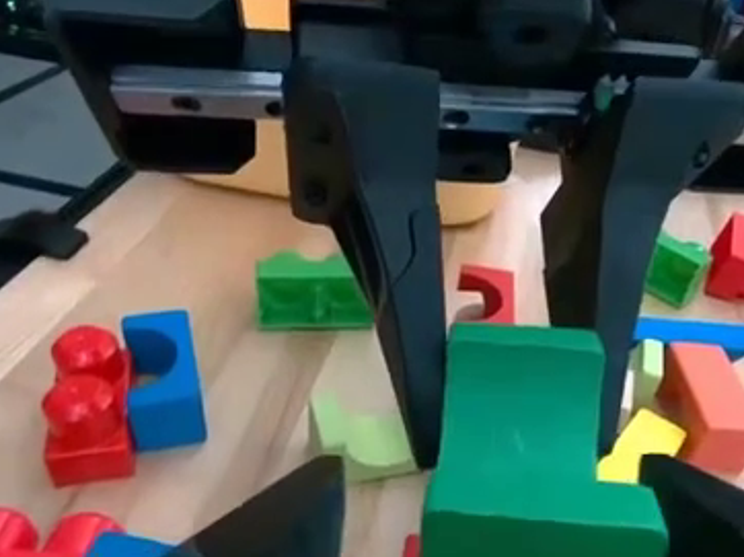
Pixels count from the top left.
Splitting the photo into two halves along a vertical line through the gripper, is the yellow block located at (654, 436) missing from the left or right part?
(a) left
(b) right
Answer:
a
If the camera fired its flash, would the green block located at (543, 539) catch more of that light than the yellow block located at (654, 436)?
(a) yes
(b) no
Answer:
a
Splitting the image down the middle, would the left piece hold less or more of the green block located at (543, 539) than the right piece?
(a) less
(b) more
Answer:
a
With focus locked on the yellow block located at (654, 436), does the green block located at (543, 539) sit in front of the focus or behind the focus?
(a) behind the focus
(b) in front of the focus
Answer:
b
